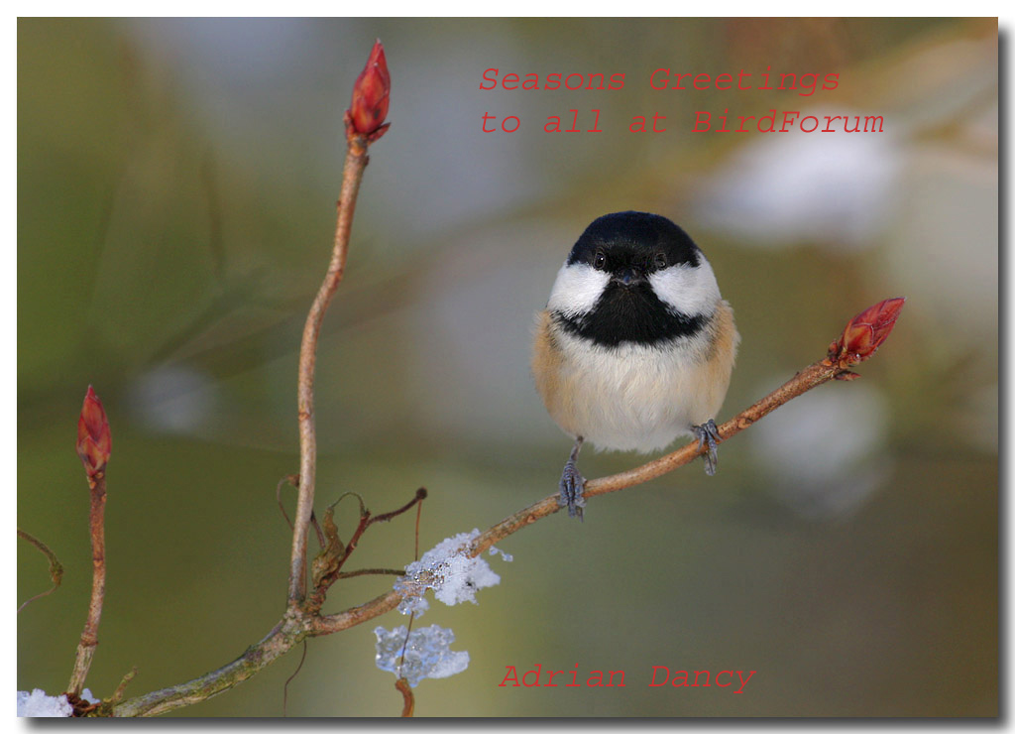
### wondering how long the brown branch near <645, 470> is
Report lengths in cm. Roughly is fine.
17 centimeters

